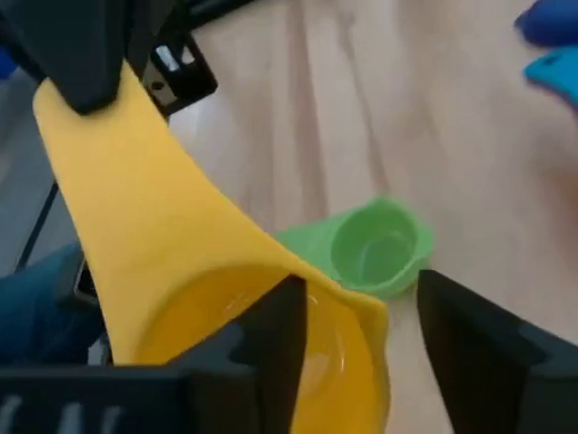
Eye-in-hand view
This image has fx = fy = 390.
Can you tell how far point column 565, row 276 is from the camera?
20.0 cm.

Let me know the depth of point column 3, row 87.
304.9 cm.

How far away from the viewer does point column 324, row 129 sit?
35.0 cm.

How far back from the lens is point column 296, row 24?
47.0 cm.

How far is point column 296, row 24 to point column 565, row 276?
40.3 cm.

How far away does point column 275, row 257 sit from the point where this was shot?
10.8 cm.

